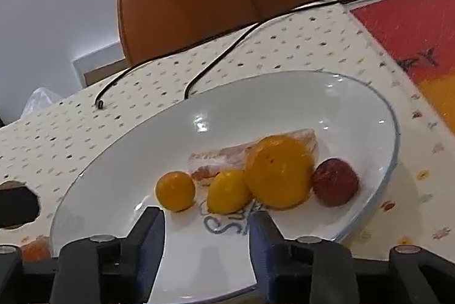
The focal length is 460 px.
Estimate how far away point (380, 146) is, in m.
0.220
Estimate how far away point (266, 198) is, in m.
0.243
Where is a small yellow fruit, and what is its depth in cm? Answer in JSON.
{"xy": [230, 196], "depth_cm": 25.6}
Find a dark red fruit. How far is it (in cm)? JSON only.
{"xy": [335, 182], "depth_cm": 22.3}
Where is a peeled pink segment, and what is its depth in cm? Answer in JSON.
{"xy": [207, 165], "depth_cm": 28.8}
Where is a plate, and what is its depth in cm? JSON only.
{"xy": [207, 267], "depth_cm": 23.2}
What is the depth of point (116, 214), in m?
0.290
